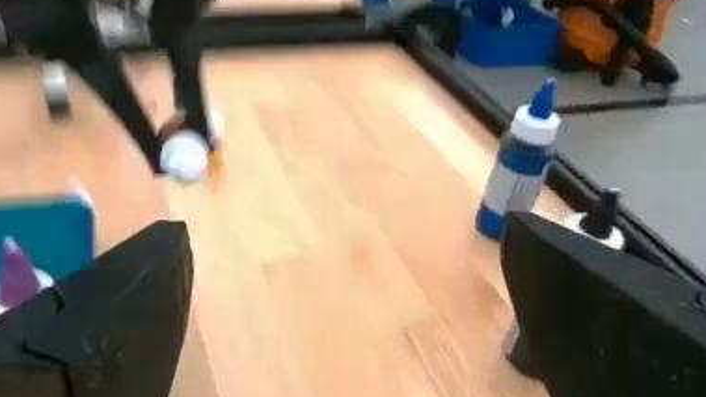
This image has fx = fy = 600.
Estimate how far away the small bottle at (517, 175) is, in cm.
41.8
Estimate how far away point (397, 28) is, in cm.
70.7
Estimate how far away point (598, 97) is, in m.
2.662
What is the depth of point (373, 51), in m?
0.687
